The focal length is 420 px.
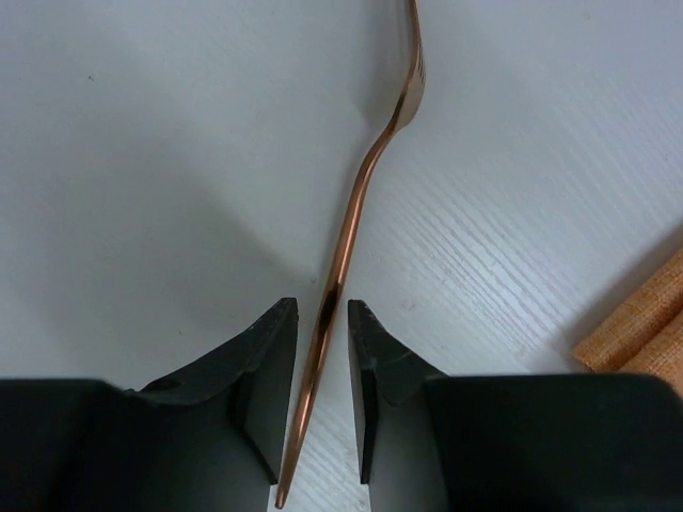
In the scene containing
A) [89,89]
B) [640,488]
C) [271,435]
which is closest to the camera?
[640,488]

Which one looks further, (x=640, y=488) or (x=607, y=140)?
(x=607, y=140)

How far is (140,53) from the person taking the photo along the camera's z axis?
5.88 inches

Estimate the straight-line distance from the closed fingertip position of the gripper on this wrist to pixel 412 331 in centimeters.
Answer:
3.9

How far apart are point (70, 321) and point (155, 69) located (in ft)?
0.324

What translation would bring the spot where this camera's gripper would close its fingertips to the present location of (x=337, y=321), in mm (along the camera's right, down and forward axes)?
(3, 7, 14)

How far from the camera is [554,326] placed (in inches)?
6.72

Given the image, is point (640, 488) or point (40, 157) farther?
point (40, 157)

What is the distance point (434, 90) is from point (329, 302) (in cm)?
9.0

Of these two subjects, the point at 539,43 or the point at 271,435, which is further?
the point at 539,43

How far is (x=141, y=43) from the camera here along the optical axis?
149 millimetres

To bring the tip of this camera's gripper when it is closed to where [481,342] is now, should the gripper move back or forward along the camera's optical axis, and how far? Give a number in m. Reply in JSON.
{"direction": "forward", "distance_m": 0.020}

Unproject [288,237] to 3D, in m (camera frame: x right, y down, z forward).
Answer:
(-0.021, -0.009, 0.159)

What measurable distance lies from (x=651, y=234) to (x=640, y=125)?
0.044 meters

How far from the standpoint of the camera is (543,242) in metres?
0.167

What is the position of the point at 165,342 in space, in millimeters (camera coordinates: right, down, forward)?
(-68, 31, 159)

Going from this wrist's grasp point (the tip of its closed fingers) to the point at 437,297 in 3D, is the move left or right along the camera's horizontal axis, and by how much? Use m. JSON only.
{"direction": "right", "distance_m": 0.043}

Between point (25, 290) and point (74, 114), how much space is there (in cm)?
6.8

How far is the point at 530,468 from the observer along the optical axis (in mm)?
29

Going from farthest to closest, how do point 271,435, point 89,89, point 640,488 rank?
point 89,89, point 271,435, point 640,488

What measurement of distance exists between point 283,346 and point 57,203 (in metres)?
0.106

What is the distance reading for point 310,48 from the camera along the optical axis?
153 millimetres

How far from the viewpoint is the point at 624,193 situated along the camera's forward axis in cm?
16.7

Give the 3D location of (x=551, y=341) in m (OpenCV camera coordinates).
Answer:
(0.085, 0.033, 0.171)

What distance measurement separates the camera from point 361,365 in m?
0.088

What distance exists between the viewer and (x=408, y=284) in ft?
0.540

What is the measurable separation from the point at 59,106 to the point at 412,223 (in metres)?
0.136
